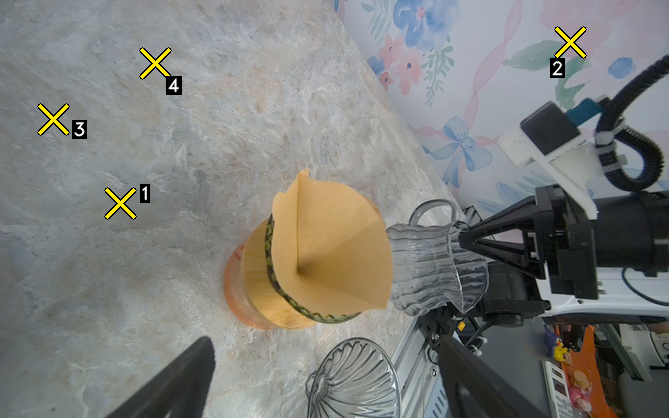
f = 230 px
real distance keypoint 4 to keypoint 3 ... 5.3 inches
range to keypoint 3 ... 9.4 inches
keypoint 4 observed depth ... 12.4 inches
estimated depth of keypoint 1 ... 9.7 inches
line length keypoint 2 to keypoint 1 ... 29.1 inches
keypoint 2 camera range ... 16.8 inches
